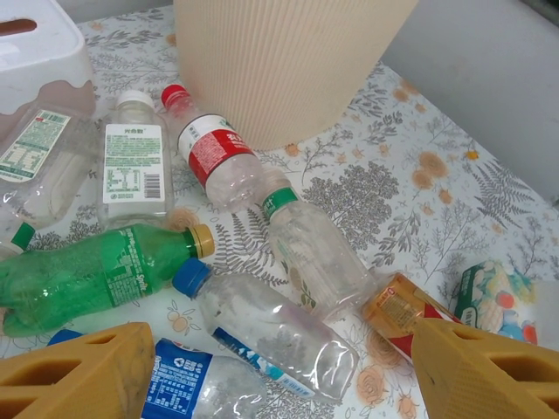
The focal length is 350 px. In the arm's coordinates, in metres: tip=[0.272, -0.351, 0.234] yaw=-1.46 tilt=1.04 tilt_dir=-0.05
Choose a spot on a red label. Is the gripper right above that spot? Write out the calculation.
Red label: pixel (220, 144)
Spot straight below the gripper: (219, 393)
Offset right in the image ≈ -0.019 m
Offset up in the image ≈ 0.207 m
Image right, in the arm's axes = (cos(yaw), sin(yaw)) = (cos(-1.46), sin(-1.46)) = (0.111, -0.994)
Image up, in the arm's axes = (-sin(yaw), cos(yaw)) = (0.994, 0.111)
Move = offset right × image right + offset up × image up = -0.019 × (0.111, -0.994) + 0.207 × (0.994, 0.111) = (0.204, 0.042) m
New position = tip + move = (0.272, -0.351) + (0.204, 0.042) = (0.476, -0.309) m
Distance to move = √(0.204² + 0.042²) = 0.208 m
Lined up (within 0.02 m)? 0.208 ≥ 0.02, so no
